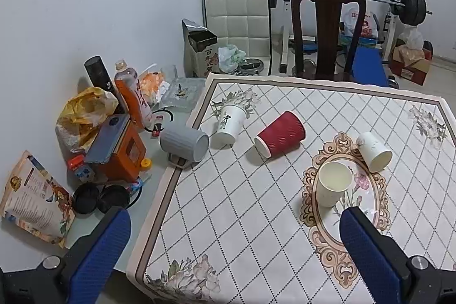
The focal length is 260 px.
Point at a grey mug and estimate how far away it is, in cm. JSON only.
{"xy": [185, 142], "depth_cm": 60.1}
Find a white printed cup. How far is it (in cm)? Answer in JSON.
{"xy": [228, 125], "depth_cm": 64.9}
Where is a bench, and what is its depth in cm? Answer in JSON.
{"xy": [231, 225], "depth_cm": 51.7}
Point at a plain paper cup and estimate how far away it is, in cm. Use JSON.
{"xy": [334, 184], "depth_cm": 46.9}
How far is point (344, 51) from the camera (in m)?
1.890
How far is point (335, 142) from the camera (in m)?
0.647
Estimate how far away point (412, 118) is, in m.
0.676
